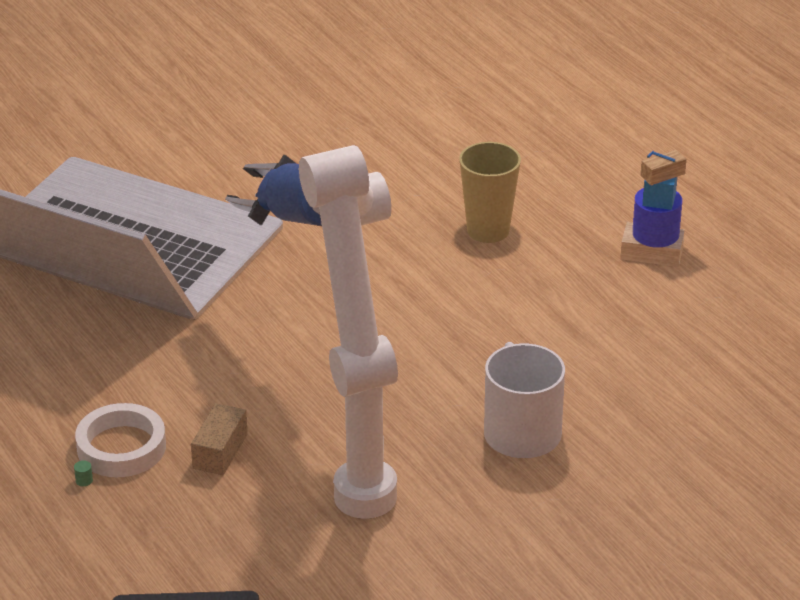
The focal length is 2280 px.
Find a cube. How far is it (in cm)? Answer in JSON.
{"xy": [660, 194], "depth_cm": 284.0}
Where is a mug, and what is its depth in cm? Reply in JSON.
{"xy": [523, 400], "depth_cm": 255.3}
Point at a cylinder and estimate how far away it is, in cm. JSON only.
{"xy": [656, 222], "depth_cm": 285.6}
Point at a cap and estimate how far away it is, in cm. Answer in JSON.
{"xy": [83, 473], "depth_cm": 255.7}
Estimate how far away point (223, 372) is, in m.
2.730
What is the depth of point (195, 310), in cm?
279.9
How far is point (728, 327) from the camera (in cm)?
279.5
